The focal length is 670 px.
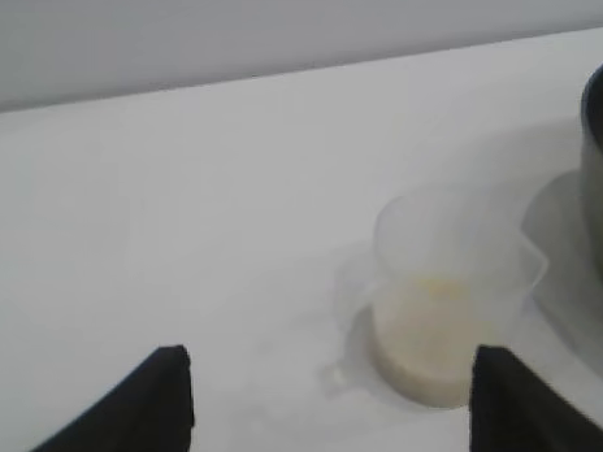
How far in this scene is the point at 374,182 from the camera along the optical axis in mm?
424

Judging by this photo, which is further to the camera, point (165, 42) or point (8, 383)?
point (165, 42)

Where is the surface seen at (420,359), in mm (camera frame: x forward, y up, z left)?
(301, -60, -54)

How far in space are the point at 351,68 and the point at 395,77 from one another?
0.120ft

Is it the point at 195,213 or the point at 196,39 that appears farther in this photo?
the point at 196,39

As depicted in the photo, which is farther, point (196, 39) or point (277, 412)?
point (196, 39)

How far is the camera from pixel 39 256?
1.231 feet

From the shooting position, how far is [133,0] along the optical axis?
475 millimetres

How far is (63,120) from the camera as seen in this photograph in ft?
1.569

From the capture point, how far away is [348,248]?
0.377 meters

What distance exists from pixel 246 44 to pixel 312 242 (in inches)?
8.04

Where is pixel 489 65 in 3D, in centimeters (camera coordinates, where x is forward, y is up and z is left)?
(53.7, 12.9, -15.1)

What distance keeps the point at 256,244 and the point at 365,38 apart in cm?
23.7

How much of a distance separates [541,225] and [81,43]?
336 mm

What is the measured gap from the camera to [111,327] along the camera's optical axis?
336mm

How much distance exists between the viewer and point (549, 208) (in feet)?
1.318

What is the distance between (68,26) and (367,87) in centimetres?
21.6

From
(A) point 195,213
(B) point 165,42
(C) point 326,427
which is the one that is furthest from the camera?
(B) point 165,42

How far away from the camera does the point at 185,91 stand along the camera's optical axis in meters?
0.508

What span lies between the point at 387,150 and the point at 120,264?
7.46 inches

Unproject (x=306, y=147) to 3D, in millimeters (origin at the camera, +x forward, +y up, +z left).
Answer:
(452, 53, -3)

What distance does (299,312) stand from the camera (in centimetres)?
34.2

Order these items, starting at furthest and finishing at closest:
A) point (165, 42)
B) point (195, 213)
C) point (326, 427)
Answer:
point (165, 42) > point (195, 213) > point (326, 427)
